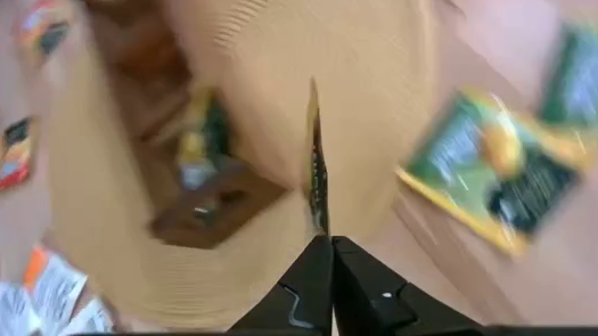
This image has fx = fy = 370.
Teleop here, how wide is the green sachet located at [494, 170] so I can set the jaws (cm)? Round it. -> About 7cm.
